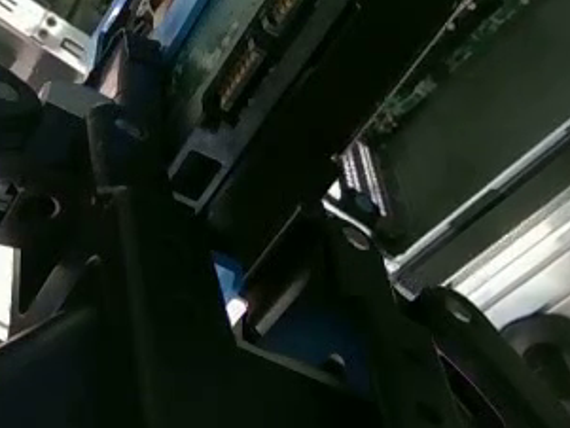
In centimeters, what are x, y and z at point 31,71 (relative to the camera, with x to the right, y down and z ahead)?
(-18.3, -10.3, 51.8)

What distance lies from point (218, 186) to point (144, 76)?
0.030 metres

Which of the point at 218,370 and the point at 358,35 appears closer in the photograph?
the point at 218,370

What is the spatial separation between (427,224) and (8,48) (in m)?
0.310

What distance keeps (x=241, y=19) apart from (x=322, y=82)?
0.019 metres

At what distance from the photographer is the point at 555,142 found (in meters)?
0.393

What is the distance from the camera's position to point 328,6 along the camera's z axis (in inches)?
4.41

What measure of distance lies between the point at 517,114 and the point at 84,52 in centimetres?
23.4

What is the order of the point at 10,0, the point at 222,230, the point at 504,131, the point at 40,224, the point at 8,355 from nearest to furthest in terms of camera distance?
the point at 8,355 → the point at 40,224 → the point at 222,230 → the point at 10,0 → the point at 504,131

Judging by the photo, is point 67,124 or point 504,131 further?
point 504,131

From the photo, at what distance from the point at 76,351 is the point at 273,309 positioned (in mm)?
53

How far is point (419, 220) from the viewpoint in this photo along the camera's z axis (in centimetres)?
44.1

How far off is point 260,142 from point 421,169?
0.368 meters

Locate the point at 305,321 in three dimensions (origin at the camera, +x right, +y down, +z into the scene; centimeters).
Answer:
(0.3, 1.6, 11.7)

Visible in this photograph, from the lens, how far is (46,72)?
50.7 centimetres

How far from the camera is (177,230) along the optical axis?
93 millimetres

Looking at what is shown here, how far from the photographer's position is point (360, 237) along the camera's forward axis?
12.9 cm

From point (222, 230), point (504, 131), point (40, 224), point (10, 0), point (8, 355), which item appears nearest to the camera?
point (8, 355)

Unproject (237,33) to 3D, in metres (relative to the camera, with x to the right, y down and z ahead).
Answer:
(-0.008, -0.029, 0.121)

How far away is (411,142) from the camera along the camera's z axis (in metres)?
0.516

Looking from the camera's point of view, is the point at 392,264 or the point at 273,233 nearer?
the point at 273,233

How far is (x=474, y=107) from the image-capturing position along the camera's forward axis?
18.70 inches

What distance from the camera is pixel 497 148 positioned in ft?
1.391
